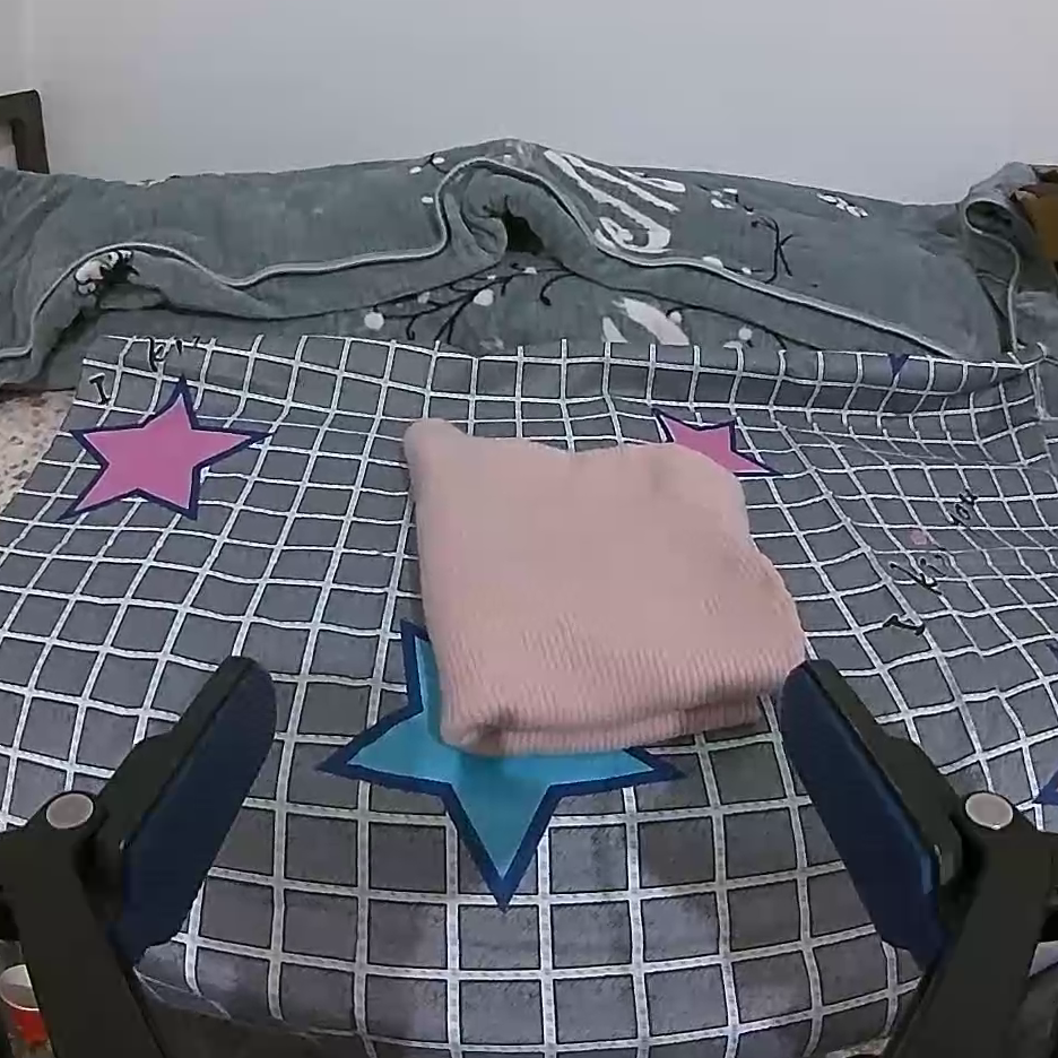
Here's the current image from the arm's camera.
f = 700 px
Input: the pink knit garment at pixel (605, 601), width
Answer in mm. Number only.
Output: 194
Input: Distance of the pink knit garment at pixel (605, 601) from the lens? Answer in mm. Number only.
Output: 355
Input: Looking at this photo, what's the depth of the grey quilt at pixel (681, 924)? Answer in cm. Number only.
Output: 27.7
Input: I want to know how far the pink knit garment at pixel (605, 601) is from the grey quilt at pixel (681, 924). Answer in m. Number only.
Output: 0.171
